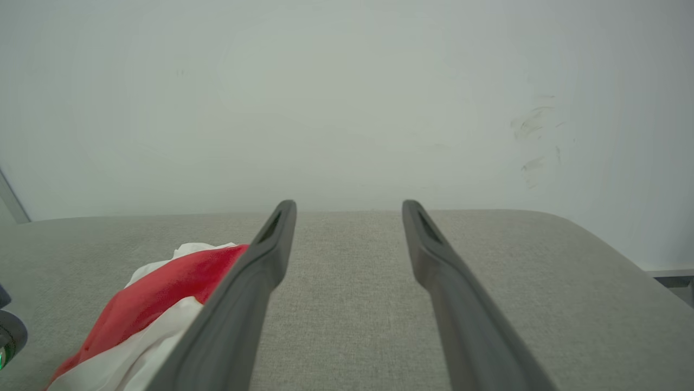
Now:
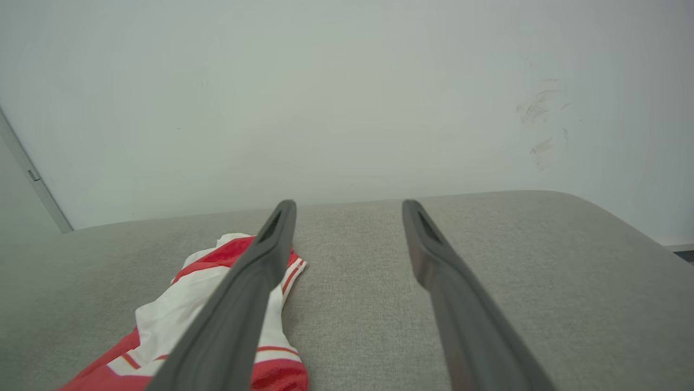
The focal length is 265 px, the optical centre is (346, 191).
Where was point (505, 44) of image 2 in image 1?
[503, 55]
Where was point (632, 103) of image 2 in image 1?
[626, 126]
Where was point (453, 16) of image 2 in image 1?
[452, 20]
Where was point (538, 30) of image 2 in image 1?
[538, 43]
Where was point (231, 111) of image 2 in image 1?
[208, 104]
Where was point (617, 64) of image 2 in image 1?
[615, 85]
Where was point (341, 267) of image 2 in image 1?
[313, 292]
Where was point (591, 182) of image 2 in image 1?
[580, 203]
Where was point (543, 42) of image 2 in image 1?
[542, 56]
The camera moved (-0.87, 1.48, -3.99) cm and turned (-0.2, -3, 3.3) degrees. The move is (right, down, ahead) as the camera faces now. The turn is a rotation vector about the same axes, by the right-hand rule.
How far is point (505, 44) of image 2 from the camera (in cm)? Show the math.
Match in image 1: (503, 55)
Lens distortion: small
With the camera's turn undone = (503, 55) rotated by (0.2, 3, -3.3) degrees = (514, 40)
Parallax in x = 514 - 505 = 9 px, too small to triangulate
Depth by eye ≈ 52.7 cm
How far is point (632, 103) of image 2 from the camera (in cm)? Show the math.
Match in image 1: (626, 126)
Lens distortion: too large to triangulate
Depth by eye ≈ 54.2 cm
